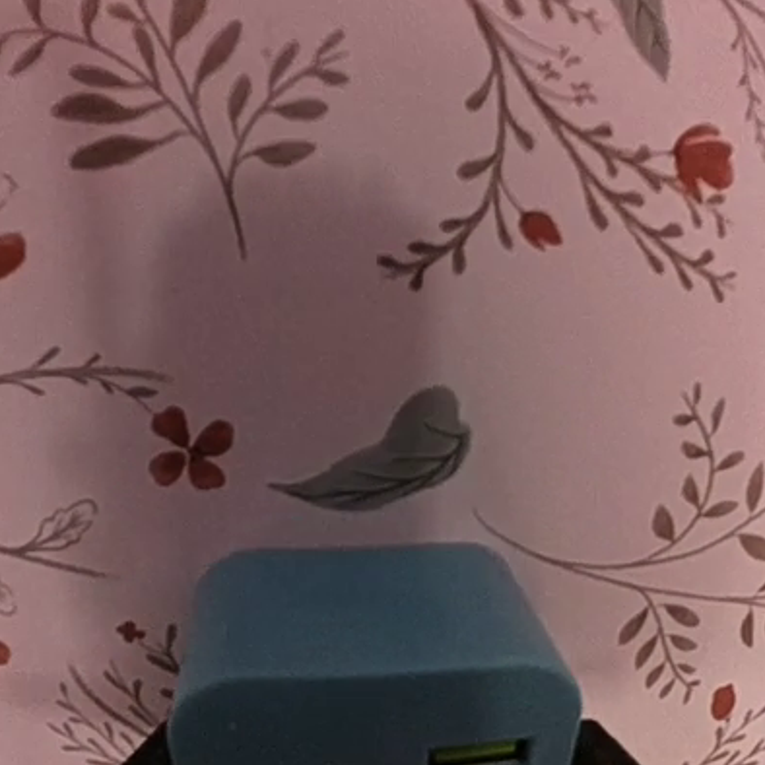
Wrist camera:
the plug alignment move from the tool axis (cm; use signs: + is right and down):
(0, -3)
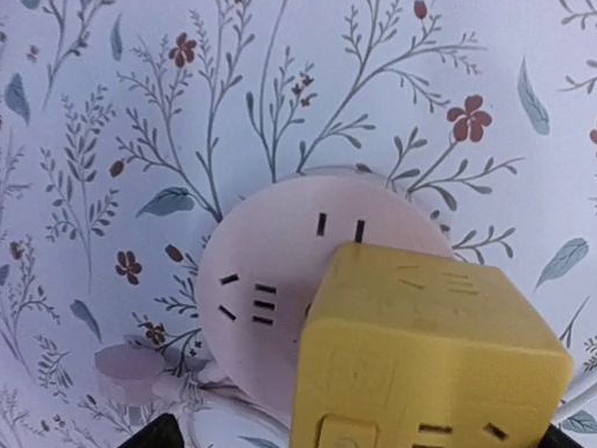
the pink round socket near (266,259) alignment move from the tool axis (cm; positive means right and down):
(-3, -2)
